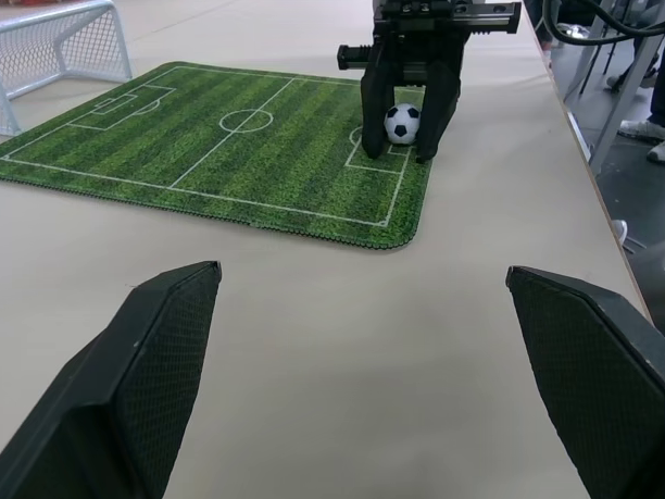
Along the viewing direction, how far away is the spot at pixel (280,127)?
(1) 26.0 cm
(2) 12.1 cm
(1) 26.0 cm
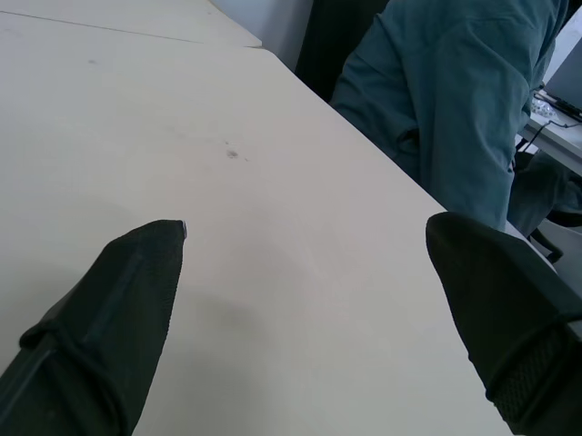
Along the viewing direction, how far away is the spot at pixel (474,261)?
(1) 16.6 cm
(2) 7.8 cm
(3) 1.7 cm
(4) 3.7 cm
(2) 7.8 cm
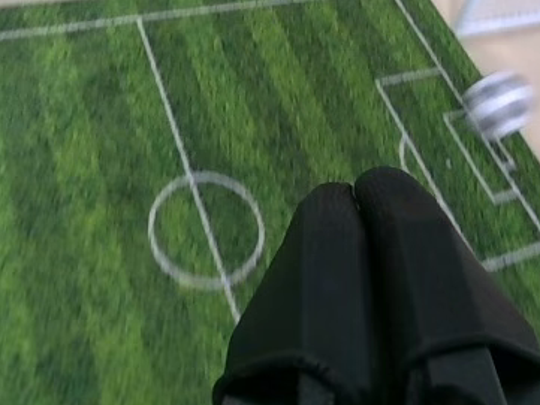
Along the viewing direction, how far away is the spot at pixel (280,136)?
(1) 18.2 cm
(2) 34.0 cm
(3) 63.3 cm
(1) 18.2 cm
